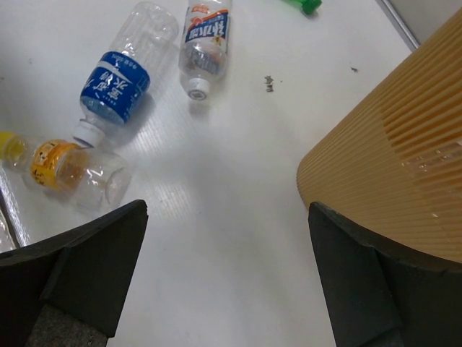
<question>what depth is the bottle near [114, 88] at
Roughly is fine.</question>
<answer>about 0.33 meters</answer>
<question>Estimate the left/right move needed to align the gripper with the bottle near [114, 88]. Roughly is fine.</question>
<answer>left: 0.14 meters</answer>
